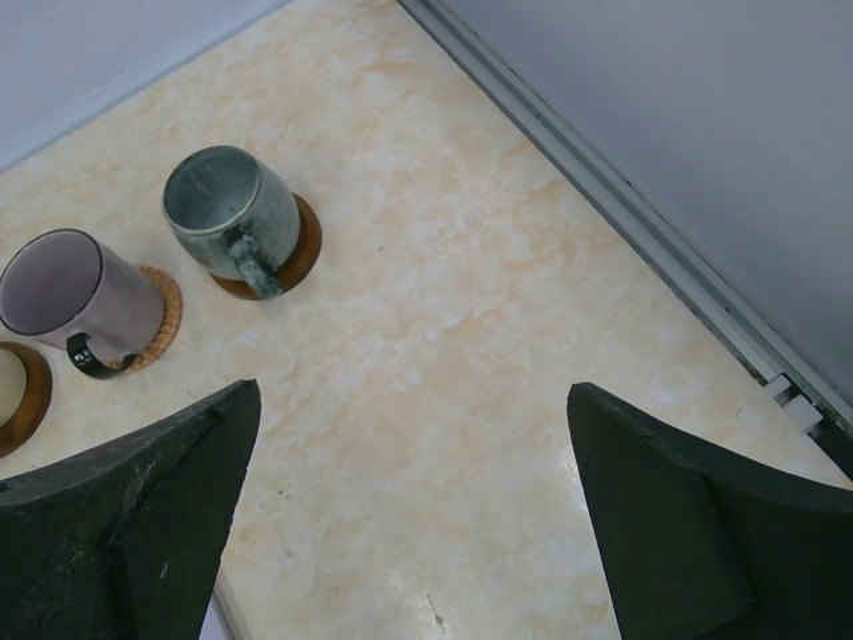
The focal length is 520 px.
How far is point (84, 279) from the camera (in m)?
0.404
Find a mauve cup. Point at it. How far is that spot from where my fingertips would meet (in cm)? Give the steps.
Where the fingertips would meet: at (413, 395), depth ≈ 14.9 cm
Mauve cup: at (72, 296), depth ≈ 41.1 cm
Forward = object depth − fingertip depth = 41.1 − 14.9 = 26.2 cm
Right of the fingertips ≈ -27.7 cm
Down from the fingertips ≈ -4.2 cm
Distance = √(forward² + right² + down²) = √(26.2² + (-27.7)² + (-4.2)²) = 38.4 cm
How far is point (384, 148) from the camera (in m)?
0.499
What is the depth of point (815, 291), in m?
0.344
